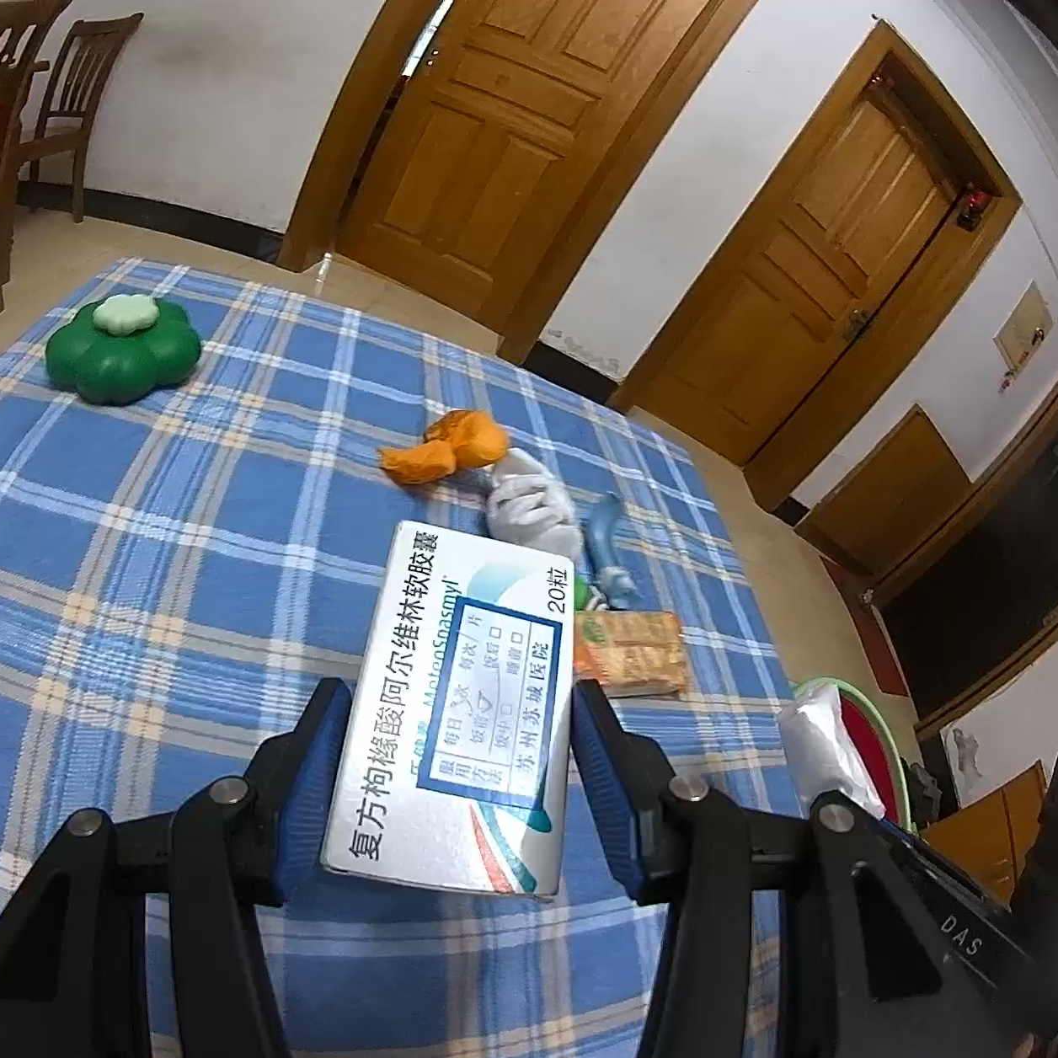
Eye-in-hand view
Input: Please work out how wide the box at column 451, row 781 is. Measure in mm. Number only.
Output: 48
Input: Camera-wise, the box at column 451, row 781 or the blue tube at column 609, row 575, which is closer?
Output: box
